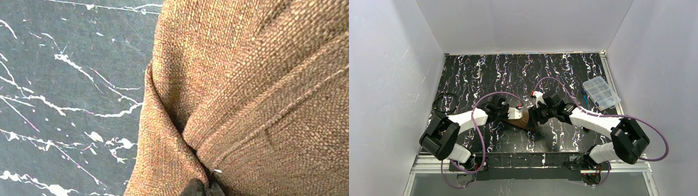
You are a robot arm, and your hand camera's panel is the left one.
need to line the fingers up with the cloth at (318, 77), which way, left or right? Right.
